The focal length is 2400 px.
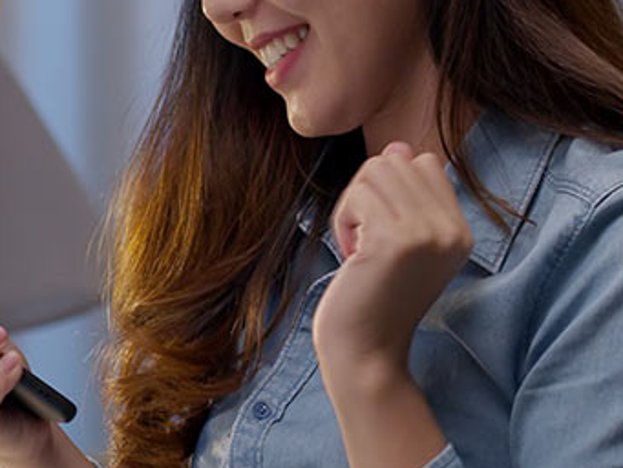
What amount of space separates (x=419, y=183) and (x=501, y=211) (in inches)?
4.3

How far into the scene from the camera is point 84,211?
8.79 feet

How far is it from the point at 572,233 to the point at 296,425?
0.57ft

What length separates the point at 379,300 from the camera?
40.4 inches

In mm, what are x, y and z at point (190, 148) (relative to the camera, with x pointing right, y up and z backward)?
(-68, 48, -1360)

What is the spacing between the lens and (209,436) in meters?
1.24

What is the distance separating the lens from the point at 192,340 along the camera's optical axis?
1.28 metres

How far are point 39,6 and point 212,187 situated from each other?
2.48 meters

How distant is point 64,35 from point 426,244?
281 centimetres

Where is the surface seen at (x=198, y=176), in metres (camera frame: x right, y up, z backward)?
(-0.06, 0.03, -1.34)

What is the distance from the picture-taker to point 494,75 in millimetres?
1160

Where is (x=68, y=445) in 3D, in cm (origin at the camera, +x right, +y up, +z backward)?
(-13, -11, -129)

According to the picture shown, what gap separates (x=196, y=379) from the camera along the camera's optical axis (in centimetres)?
127

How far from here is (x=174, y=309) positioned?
1298mm

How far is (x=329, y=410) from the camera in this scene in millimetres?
1156

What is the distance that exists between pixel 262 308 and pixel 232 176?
0.10 metres

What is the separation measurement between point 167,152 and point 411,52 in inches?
9.1

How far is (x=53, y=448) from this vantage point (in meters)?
1.27
